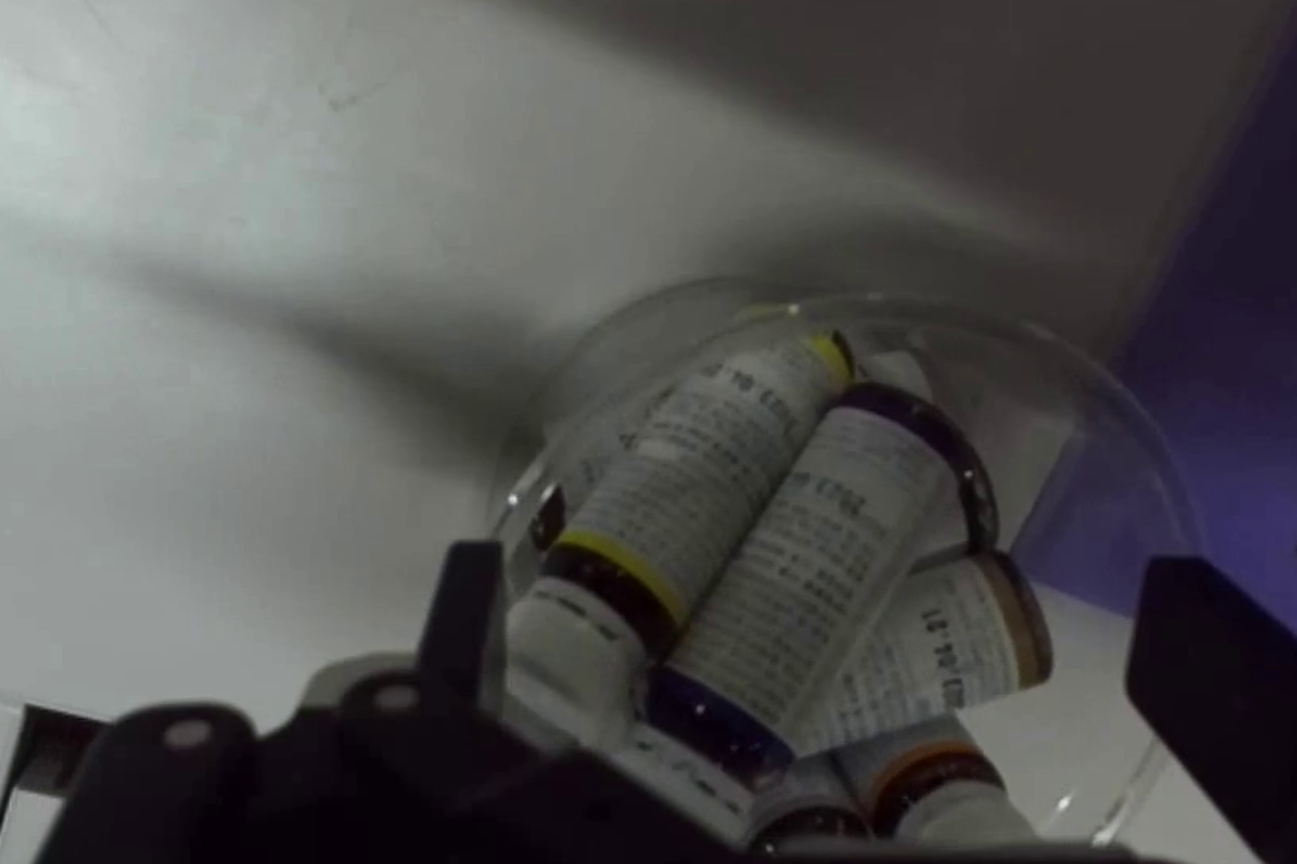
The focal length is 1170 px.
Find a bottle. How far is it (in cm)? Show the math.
Location: (888, 461)
Opposite edges: (715, 760), (946, 416)
Apparent size = √((946 − 715)² + (760 − 416)²) = 414 px
True size ≈ 6.4 cm
Distance = focal length × true size ÷ apparent size = 1170 × 6.4 ÷ 414 = 18.1 cm
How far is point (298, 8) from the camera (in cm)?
20.0
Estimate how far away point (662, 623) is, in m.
0.172
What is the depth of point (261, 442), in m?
0.223
